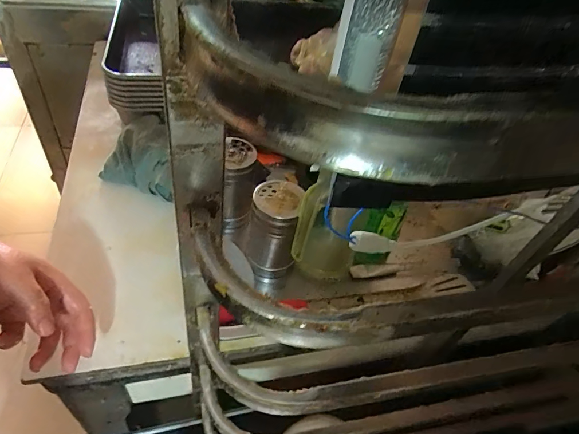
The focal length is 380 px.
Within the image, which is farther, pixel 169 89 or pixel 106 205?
pixel 106 205

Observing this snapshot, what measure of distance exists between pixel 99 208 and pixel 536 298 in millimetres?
571

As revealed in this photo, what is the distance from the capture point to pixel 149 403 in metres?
0.45

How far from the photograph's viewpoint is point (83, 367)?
0.36m

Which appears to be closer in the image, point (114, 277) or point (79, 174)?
point (114, 277)

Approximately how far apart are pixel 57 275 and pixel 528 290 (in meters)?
0.51

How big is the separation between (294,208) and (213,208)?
215 millimetres

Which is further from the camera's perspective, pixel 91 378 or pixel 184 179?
pixel 91 378

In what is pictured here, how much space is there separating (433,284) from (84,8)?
89.8 centimetres

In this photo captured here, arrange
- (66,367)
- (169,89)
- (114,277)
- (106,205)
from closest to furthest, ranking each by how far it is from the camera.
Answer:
(169,89), (66,367), (114,277), (106,205)

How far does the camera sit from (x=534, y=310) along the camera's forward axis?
0.46 m

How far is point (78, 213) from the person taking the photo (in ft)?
1.67

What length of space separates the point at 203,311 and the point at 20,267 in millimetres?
173

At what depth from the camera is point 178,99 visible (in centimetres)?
14.7

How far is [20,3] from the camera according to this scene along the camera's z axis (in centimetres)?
79.2

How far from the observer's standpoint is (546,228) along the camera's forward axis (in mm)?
331

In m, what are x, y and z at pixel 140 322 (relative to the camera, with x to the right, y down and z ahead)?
(-0.166, 0.117, 0.407)

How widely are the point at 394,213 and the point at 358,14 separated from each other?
306 mm

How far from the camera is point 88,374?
1.184 ft

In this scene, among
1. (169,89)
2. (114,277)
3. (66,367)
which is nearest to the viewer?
(169,89)

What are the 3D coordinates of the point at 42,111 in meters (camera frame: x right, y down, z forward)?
(-0.673, -0.286, 0.976)

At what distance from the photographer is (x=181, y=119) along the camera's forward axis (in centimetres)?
15.3

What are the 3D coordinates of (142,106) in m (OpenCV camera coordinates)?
(-0.237, -0.179, 0.590)
